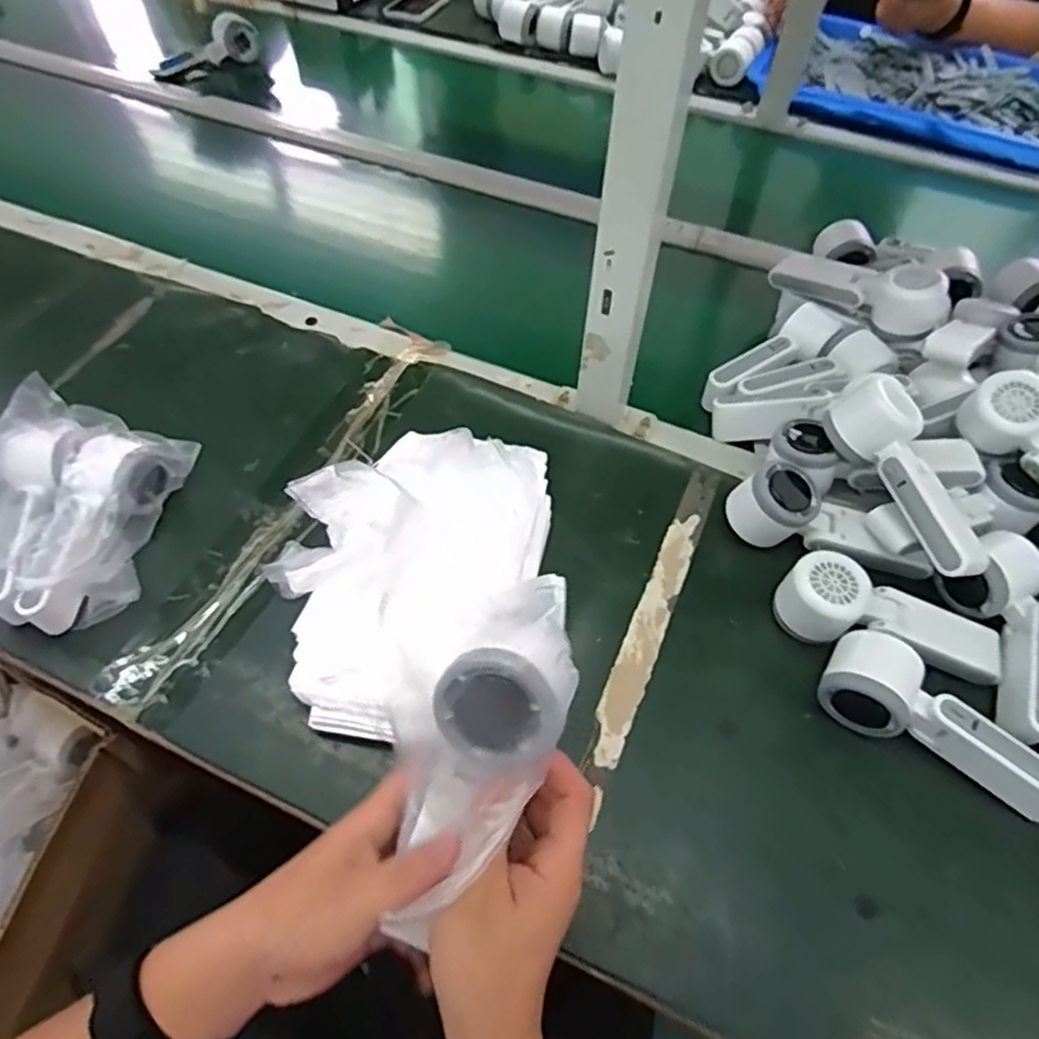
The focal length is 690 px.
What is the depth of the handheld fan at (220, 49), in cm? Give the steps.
Edges: (150, 70), (259, 38)
Physical size: about 17.8 cm
Apparent size = sqrt((259 - 150)^2 + (70 - 38)^2) = 114 px
Depth = focal length * physical size / apparent size = 690 * 17.8 / 114 = 107.7 cm
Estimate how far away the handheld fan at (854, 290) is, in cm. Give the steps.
Edges: (768, 282), (950, 299)
Physical size: about 18.5 cm
Apparent size = sqrt((950 - 768)^2 + (299 - 282)^2) = 183 px
Depth = focal length * physical size / apparent size = 690 * 18.5 / 183 = 69.8 cm
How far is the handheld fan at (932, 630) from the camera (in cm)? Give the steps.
Edges: (776, 588), (1000, 642)
Physical size: about 17.4 cm
Apparent size = sqrt((1000 - 776)^2 + (642 - 588)^2) = 230 px
Depth = focal length * physical size / apparent size = 690 * 17.4 / 230 = 52.2 cm
